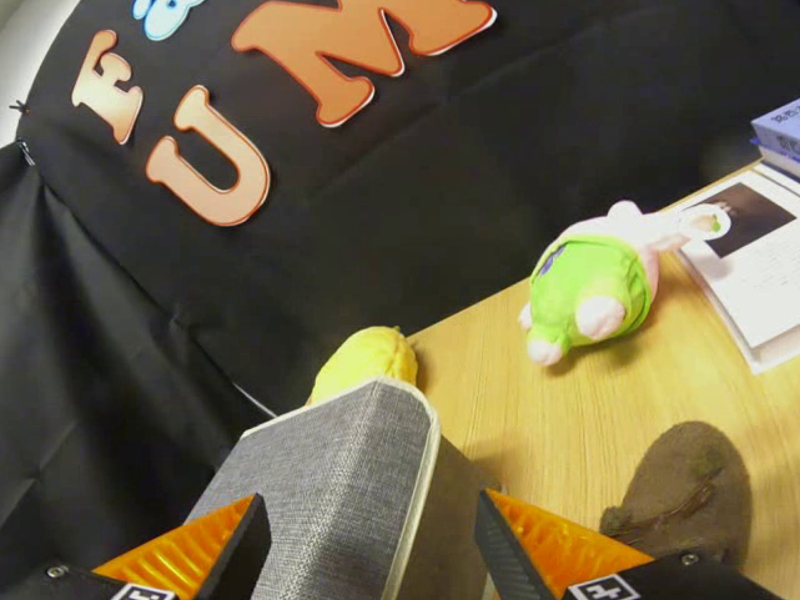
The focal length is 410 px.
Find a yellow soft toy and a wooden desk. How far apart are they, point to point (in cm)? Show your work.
Yellow soft toy: at (367, 359), depth ≈ 52.5 cm
Wooden desk: at (559, 416), depth ≈ 34.1 cm
Gap across the image ≈ 18.4 cm
Depth gap = 52.5 - 34.1 = 18.4 cm
Distance = √(gap across the image² + depth gap²) = √(18.4² + 18.4²) = 26.0 cm
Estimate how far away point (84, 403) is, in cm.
81.6
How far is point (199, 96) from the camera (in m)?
0.62
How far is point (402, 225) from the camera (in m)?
0.69
